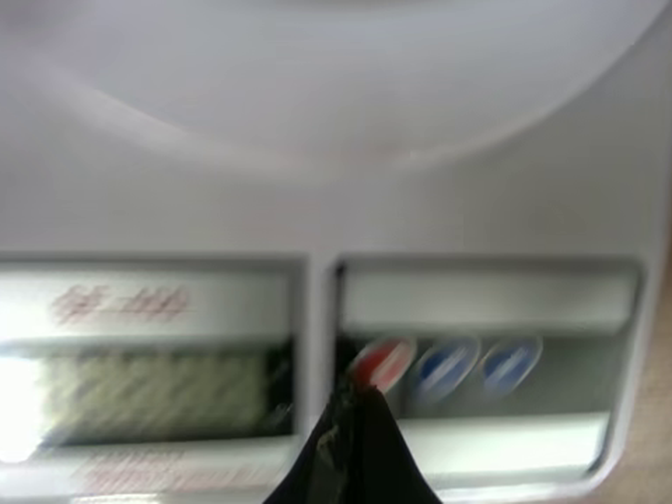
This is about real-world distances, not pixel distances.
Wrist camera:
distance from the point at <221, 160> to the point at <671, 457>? 149 millimetres
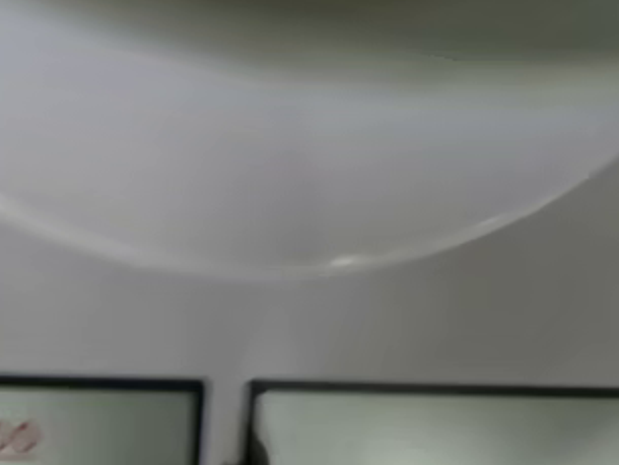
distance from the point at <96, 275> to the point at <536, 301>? 63 millimetres
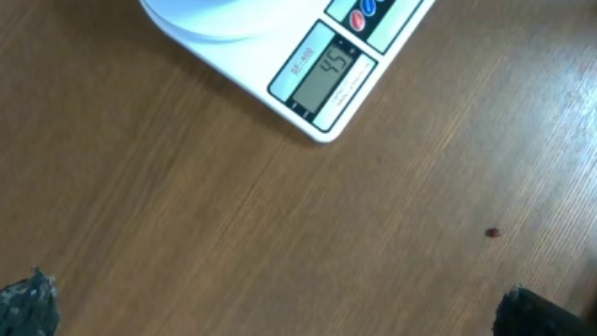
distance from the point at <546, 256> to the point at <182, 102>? 294 millimetres
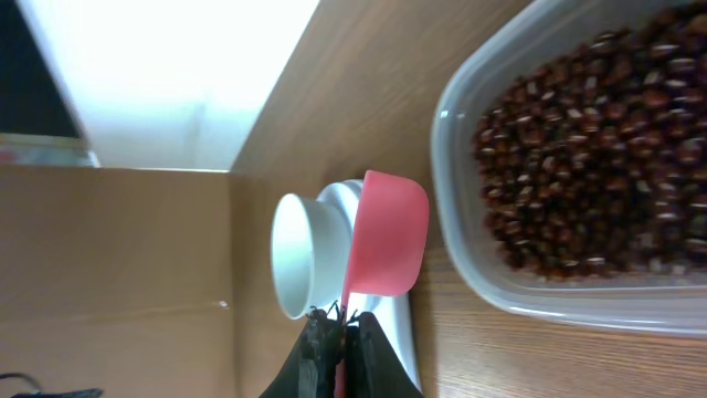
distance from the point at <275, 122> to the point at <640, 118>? 644 millimetres
